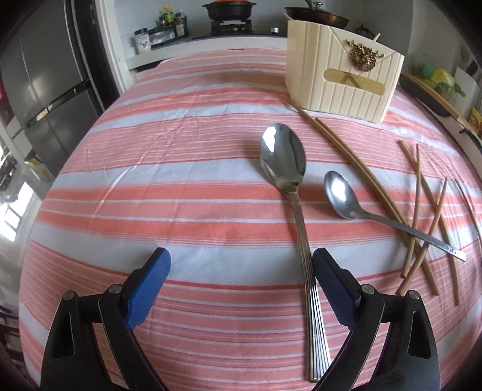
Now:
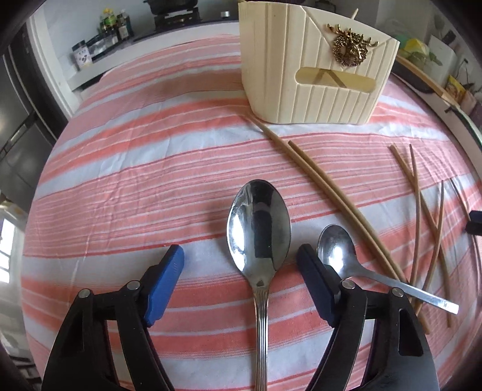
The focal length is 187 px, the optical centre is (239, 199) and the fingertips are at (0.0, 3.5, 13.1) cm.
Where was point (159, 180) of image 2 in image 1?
[216, 125]
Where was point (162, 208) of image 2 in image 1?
[217, 139]
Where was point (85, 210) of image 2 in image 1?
[145, 138]
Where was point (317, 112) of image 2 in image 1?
[339, 105]
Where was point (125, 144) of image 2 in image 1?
[188, 104]
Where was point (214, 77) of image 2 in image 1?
[262, 76]
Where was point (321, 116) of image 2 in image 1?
[342, 109]
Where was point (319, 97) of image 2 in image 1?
[340, 93]
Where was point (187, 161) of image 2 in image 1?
[239, 118]
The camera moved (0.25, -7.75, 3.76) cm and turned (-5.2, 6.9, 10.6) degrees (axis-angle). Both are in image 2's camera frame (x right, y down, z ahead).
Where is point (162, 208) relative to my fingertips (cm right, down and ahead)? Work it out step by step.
Match in image 1: (217, 139)
Lens distortion: small
Corrected for the turn = (217, 139) rotated by (5.2, -6.9, -10.6) degrees = (180, 126)
Shift in y = 126 - 208 = -82 px
Pixels from centre = 126 - 199 = -73 px
Depth = (focal length × move down - pixels from centre × move ahead) / shift = (187 × (-7.75) - (-73) × 3.76) / (-82) = (-1449.25 - (-274.48)) / (-82) = -1174.77 / (-82) = 14.3 cm
Right of the camera ≈ -6.3 cm
Down from the camera ≈ 0.7 cm
From the fingertips = (right, down, depth) - fingertips = (-6.3, 0.7, 14.3) - (0.0, 3.5, 13.1) = (-6.3, -2.8, 1.2) cm
Between the fingers? no
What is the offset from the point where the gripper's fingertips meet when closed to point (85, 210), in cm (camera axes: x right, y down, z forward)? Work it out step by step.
Match in image 1: (145, 138)
Lens distortion: too large to triangulate
Depth ≈ 13.7 cm
Right of the camera ≈ -15.2 cm
Down from the camera ≈ 1.1 cm
From the fingertips = (right, down, depth) - fingertips = (-15.2, 1.1, 13.7) - (0.0, 3.5, 13.1) = (-15.2, -2.4, 0.6) cm
Between the fingers? no
